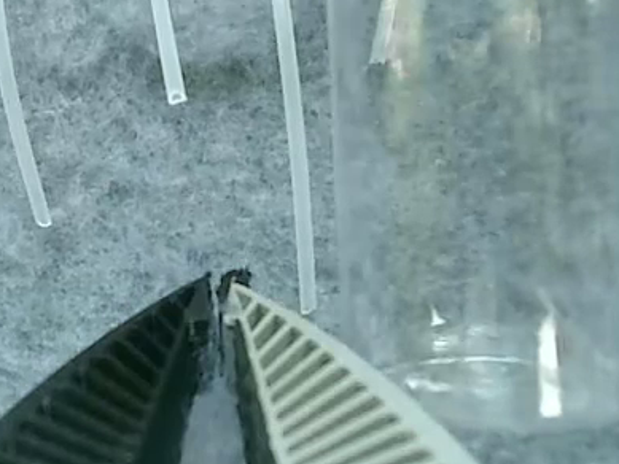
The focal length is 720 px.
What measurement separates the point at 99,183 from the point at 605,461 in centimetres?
10.2

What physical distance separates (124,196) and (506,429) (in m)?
0.080

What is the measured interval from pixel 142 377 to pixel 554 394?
71 mm

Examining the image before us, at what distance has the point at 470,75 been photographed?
130 mm

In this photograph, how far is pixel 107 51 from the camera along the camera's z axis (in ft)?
0.443

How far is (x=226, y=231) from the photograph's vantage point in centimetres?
13.4

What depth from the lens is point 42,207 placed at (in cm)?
13.7

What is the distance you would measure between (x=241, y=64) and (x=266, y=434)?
0.230 ft

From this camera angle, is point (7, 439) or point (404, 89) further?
point (404, 89)

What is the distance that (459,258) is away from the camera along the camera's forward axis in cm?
13.0

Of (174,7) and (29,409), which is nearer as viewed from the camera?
(29,409)

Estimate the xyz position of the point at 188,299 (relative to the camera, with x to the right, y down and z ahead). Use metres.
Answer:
(-0.021, 0.012, 0.125)

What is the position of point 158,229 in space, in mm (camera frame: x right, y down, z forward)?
(-29, 0, 135)

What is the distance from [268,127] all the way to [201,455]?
0.204 feet

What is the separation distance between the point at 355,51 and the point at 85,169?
5.6 cm

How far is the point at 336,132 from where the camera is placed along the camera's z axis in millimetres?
132

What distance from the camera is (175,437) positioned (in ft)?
0.358

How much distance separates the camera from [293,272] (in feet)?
0.435

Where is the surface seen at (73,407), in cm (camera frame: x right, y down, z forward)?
(-3.1, 2.3, 9.4)

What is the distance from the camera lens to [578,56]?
0.128 m
